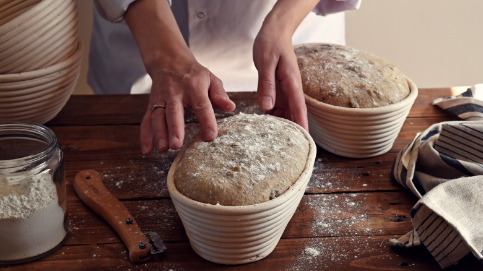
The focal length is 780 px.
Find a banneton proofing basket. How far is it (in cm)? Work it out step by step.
Pixel: (239, 220)
Endpoints: (188, 235), (300, 200)
Size in pixels = √((300 − 188)² + (235 − 200)²) = 117 px
Actual size ≈ 13.9 cm
Distance = focal length × actual size ÷ size in pixels = 780 × 13.9 ÷ 117 = 92.7 cm
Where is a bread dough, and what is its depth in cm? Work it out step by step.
Pixel: (243, 161)
Endpoints: (174, 181), (308, 141)
Size in pixels = √((308 − 174)² + (181 − 141)²) = 140 px
Actual size ≈ 17.3 cm
Distance = focal length × actual size ÷ size in pixels = 780 × 17.3 ÷ 140 = 96.4 cm
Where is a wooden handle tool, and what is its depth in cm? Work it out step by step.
Pixel: (112, 213)
Endpoints: (78, 172), (148, 258)
Size in pixels = √((148 − 78)² + (258 − 172)²) = 111 px
Actual size ≈ 14.4 cm
Distance = focal length × actual size ÷ size in pixels = 780 × 14.4 ÷ 111 = 101.2 cm
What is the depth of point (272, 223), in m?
0.930
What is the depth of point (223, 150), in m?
0.976
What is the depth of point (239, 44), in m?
1.391
